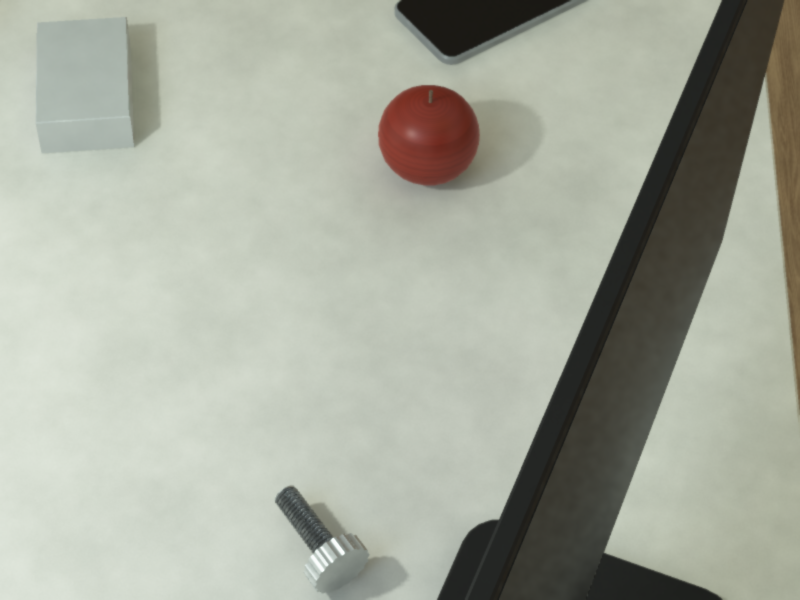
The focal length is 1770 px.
farthest of the box at (84,85) and the bolt at (326,549): the box
viewer distance to the point at (414,436): 1.12 m
depth reading for the point at (618,573): 1.05 m
